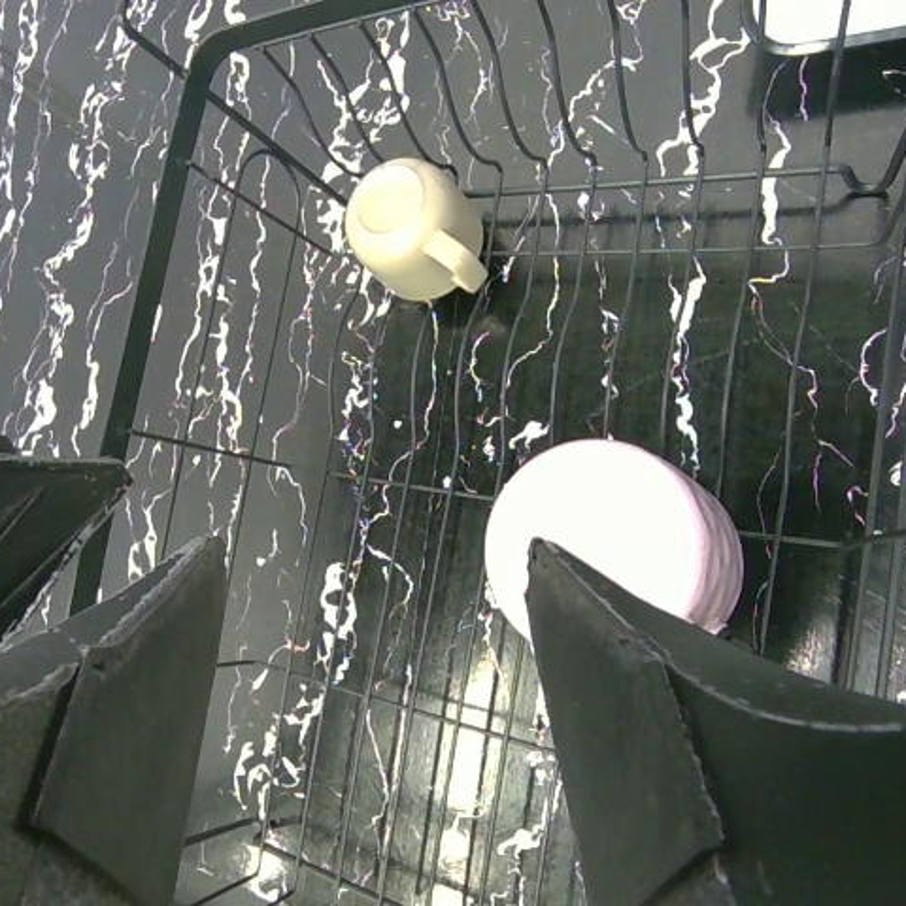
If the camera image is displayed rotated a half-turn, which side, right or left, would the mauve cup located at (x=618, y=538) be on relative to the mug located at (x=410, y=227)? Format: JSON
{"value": "left"}
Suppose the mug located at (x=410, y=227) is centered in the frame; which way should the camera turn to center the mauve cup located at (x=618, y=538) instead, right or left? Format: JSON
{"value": "right"}
